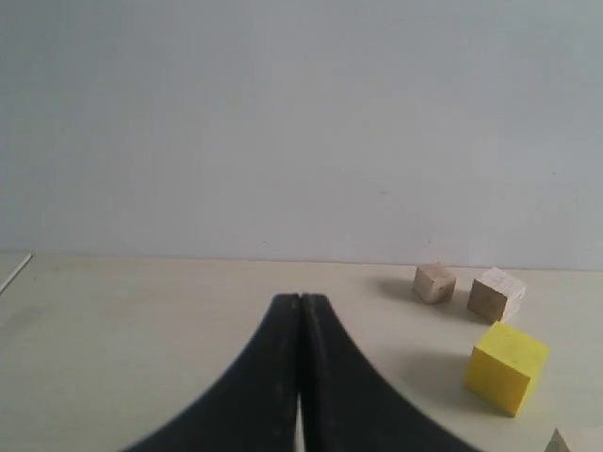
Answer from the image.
Looking at the point at (583, 295) and the point at (60, 370), the one further back is the point at (583, 295).
Of the point at (177, 260) and the point at (401, 366), the one farther from the camera is the point at (177, 260).
The range from the camera to the point at (206, 346) is 22in.
